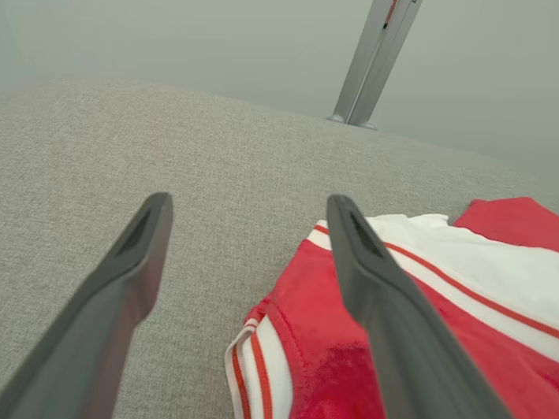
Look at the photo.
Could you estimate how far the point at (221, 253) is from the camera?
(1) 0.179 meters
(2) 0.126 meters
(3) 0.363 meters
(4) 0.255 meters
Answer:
(4) 0.255 meters
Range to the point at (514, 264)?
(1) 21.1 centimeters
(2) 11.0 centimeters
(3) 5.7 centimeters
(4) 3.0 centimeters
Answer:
(1) 21.1 centimeters
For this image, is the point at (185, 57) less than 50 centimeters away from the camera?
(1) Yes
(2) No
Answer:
(2) No
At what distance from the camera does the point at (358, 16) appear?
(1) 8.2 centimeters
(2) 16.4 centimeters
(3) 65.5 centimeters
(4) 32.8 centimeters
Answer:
(3) 65.5 centimeters
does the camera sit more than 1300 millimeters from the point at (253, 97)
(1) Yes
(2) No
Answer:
(2) No
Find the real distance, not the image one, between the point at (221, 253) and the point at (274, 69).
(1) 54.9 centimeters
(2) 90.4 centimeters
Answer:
(1) 54.9 centimeters
